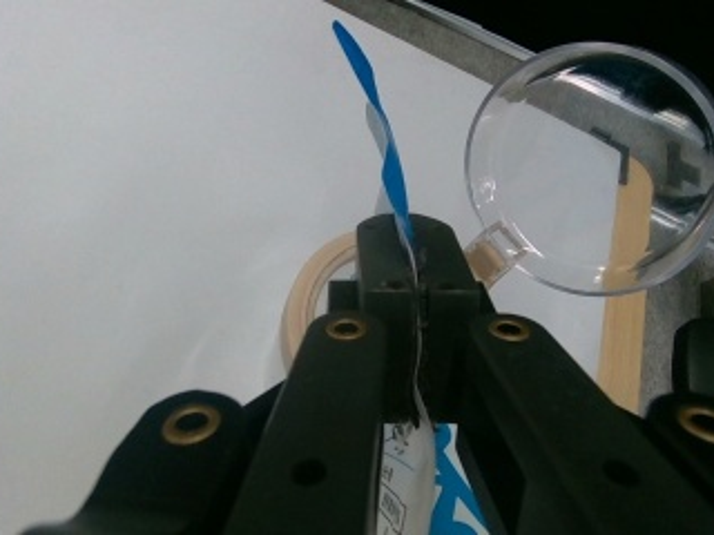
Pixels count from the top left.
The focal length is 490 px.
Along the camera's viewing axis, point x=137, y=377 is 23.1 cm out.
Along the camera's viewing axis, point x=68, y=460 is 21.0 cm out.
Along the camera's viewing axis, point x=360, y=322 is 8.0 cm out.
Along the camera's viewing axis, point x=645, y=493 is 4.8 cm out.
